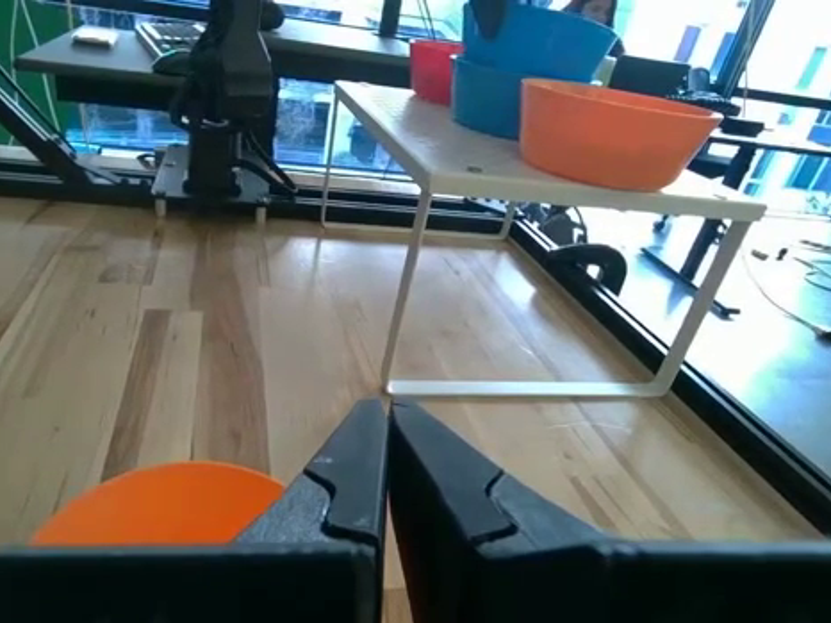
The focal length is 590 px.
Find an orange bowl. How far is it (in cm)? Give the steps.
Location: (616, 140)
Edge pixels: (521, 120), (694, 155)
Size in pixels = √((694 - 521)² + (155 - 120)²) = 177 px
True size ≈ 10.3 cm
Distance from the camera = focal length × true size / size in pixels = 590 × 10.3 / 177 = 34.3 cm
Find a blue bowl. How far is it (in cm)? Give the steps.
Location: (548, 45)
Edge pixels: (463, 26), (605, 56)
Size in pixels = √((605 - 463)² + (56 - 26)²) = 145 px
True size ≈ 10.3 cm
Distance from the camera = focal length × true size / size in pixels = 590 × 10.3 / 145 = 41.9 cm
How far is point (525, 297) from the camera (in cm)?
56.9
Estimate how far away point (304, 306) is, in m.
0.490
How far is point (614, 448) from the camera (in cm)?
38.1
